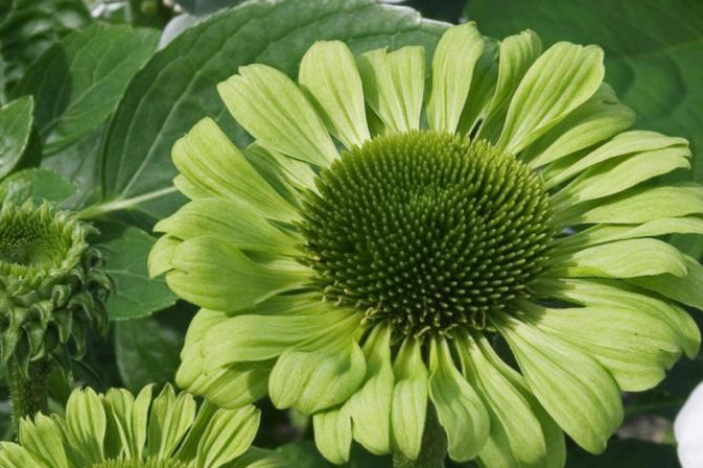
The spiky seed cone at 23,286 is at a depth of 29.6 centimeters.
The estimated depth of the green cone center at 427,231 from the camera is 30.2 centimeters.
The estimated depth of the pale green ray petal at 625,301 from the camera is 29.0 centimeters.
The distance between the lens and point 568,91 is 30.6 centimeters.
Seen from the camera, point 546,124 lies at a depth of 30.6 centimeters.
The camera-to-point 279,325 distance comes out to 28.9 centimeters.
